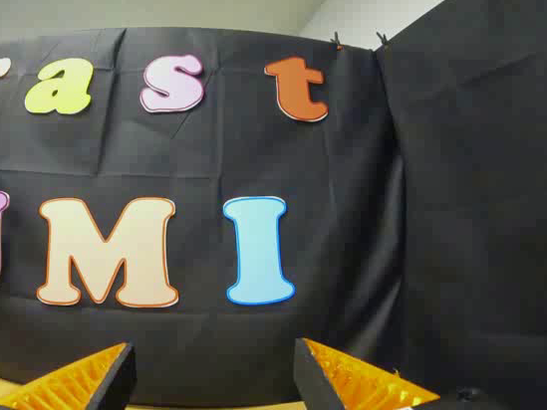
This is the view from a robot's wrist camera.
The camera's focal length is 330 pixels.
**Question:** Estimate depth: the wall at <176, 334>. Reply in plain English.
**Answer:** The camera is separated from the wall at <176, 334> by 70 cm.

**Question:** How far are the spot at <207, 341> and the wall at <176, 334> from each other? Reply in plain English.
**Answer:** In the real scene, the spot at <207, 341> and the wall at <176, 334> are separated by 8 cm, point to point.

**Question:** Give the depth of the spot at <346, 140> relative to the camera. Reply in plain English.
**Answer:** The spot at <346, 140> is at a depth of 97 cm.

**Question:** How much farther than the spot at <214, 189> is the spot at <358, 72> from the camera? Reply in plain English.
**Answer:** In this image, the spot at <358, 72> is behind the spot at <214, 189> by roughly 25 cm.

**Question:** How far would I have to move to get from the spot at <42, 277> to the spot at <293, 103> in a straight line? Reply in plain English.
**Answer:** The estimated distance from the spot at <293, 103> to the spot at <42, 277> is 92 cm.

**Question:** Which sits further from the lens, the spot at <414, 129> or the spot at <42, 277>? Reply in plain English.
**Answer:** Of the two, the spot at <42, 277> and the spot at <414, 129>, the farther is the spot at <414, 129>.

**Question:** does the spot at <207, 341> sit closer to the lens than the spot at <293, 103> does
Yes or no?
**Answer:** Yes

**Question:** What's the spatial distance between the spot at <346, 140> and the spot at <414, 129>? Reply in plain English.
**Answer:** Between the spot at <346, 140> and the spot at <414, 129>, the distance is 24 cm.

